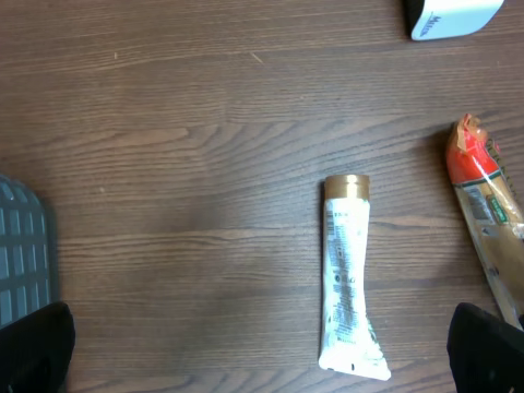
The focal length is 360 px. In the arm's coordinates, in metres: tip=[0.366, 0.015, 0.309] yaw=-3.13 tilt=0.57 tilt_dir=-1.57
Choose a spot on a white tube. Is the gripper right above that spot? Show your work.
White tube: pixel (349, 348)
Where the gripper would land: (252, 257)
Error right in the image ≈ 0.101 m
Error up in the image ≈ -0.089 m
Image right, in the arm's axes = (cos(yaw), sin(yaw)) = (cos(-3.13), sin(-3.13)) = (-1.000, -0.012)
Image up, in the arm's axes = (-sin(yaw), cos(yaw)) = (0.012, -1.000)
Move = error right × image right + error up × image up = 0.101 × (-1.000, -0.012) + (-0.089) × (0.012, -1.000) = (-0.102, 0.088) m
New position = tip + move = (0.366, 0.015) + (-0.102, 0.088) = (0.264, 0.103) m
Length of the move = √((-0.102)² + 0.088²) = 0.135 m
Lined up (within 0.02 m)? 0.135 ≥ 0.02, so no
